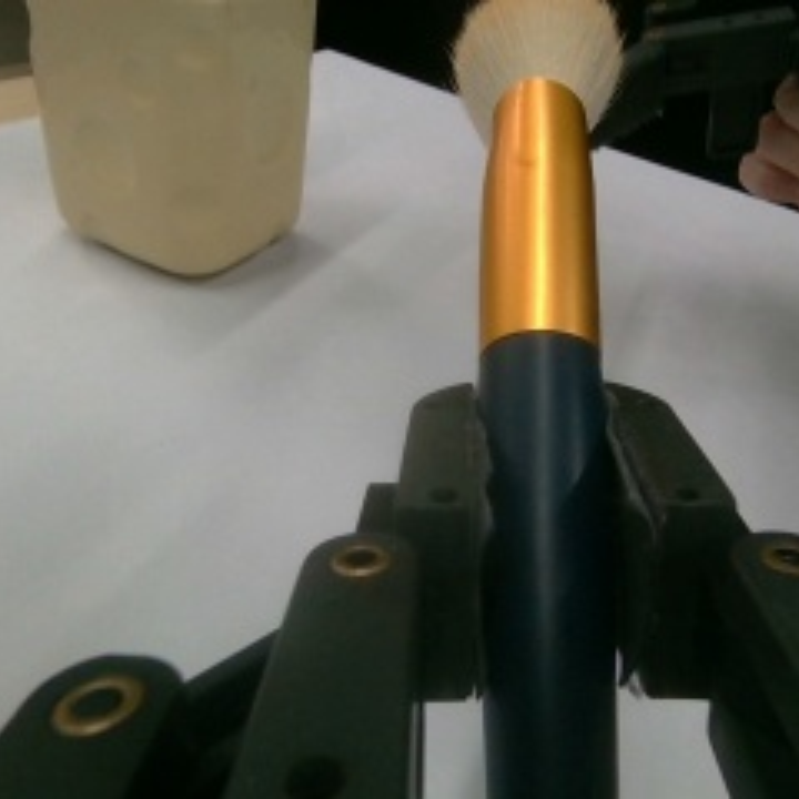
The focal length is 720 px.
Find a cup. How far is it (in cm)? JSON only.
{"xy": [174, 128], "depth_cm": 24.9}
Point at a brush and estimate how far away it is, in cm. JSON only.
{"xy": [537, 214], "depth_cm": 9.1}
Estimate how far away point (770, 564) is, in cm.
6.1
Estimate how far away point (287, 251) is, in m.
0.328
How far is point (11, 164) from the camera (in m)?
0.336
